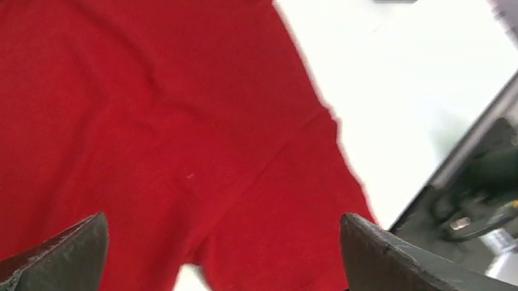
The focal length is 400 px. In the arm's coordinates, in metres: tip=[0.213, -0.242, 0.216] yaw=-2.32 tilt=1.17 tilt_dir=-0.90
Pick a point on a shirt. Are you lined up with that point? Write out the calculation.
Shirt: pixel (102, 82)
Going straight down, the gripper lands at: (145, 256)
Gap right in the picture ≈ -0.048 m
Gap up in the picture ≈ 0.151 m
Picture right, in the arm's axes = (cos(yaw), sin(yaw)) = (cos(-2.32), sin(-2.32)) = (-0.681, -0.732)
Picture up, in the arm's axes = (-sin(yaw), cos(yaw)) = (0.732, -0.681)
Move = gap right × picture right + gap up × picture up = -0.048 × (-0.681, -0.732) + 0.151 × (0.732, -0.681) = (0.143, -0.068) m
New position = tip + move = (0.213, -0.242) + (0.143, -0.068) = (0.356, -0.310) m
Length of the move = √(0.143² + (-0.068)²) = 0.158 m
Lined up (within 0.02 m)? 0.158 ≥ 0.02, so no
